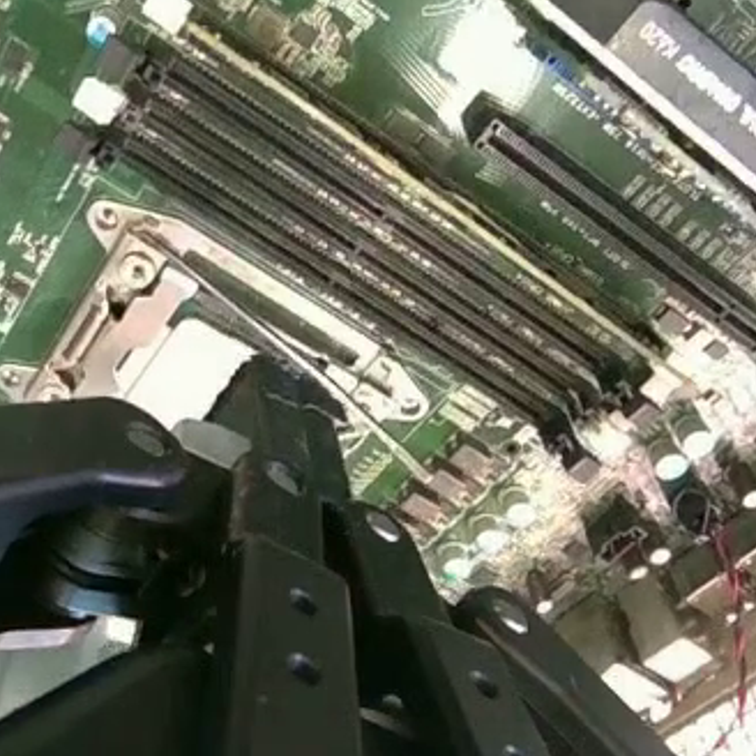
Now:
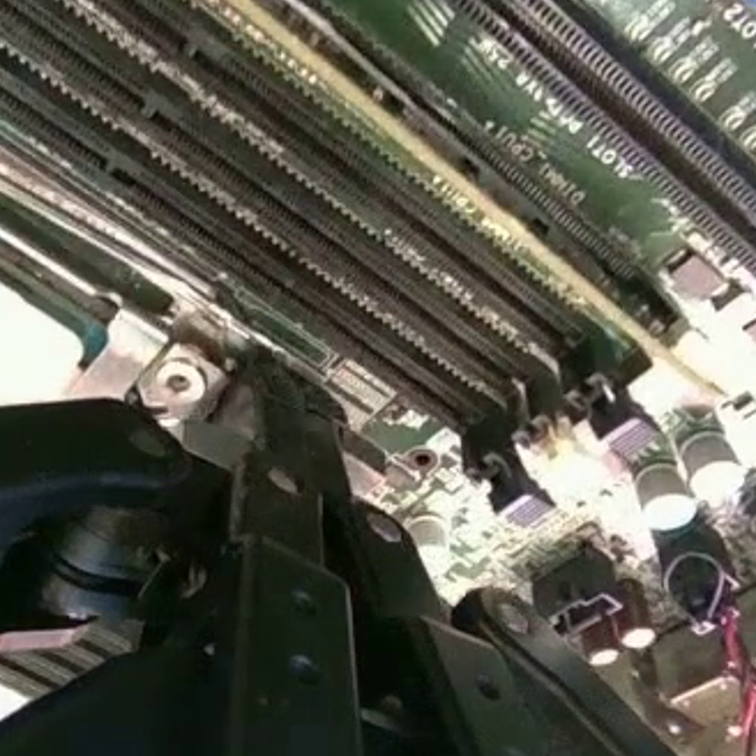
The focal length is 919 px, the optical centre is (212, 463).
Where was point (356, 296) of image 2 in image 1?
[471, 346]
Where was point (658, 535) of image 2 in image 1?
[665, 485]
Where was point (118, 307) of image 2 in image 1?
[327, 363]
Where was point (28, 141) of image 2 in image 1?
[278, 269]
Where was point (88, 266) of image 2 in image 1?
[311, 339]
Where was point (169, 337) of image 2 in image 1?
[357, 379]
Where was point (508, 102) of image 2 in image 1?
[558, 232]
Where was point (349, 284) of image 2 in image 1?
[467, 339]
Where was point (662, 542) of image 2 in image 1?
[668, 489]
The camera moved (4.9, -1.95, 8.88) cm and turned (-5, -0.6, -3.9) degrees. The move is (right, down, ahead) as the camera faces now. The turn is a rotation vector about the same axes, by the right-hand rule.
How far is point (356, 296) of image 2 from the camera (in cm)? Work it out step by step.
Match in image 1: (471, 346)
Lens distortion: small
With the camera's turn undone = (471, 346) rotated by (5, 0.6, 3.9) degrees = (495, 282)
Shift in x = 495 − 356 = 139 px
Pixels from centre = 495 − 212 = 283 px
Depth = (focal length × move right − pixels from centre × move ahead) / shift = (919 × 4.9 − 283 × 8.88) / 139 = (4503.1 − 2513.04) / 139 = 1990.06 / 139 = 14.3 cm
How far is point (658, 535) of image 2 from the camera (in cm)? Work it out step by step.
Match in image 1: (665, 485)
Lens distortion: small
With the camera's turn undone = (665, 485) rotated by (5, 0.6, 3.9) degrees = (677, 436)
Shift in y = 436 − 535 = -99 px
Pixels from centre = 436 − 463 = -27 px
Depth = (focal length × move down − pixels from centre × move ahead) / shift = (919 × (-1.95) − (-27) × 8.88) / (-99) = (-1792.05 − (-239.76)) / (-99) = -1552.29 / (-99) = 15.7 cm
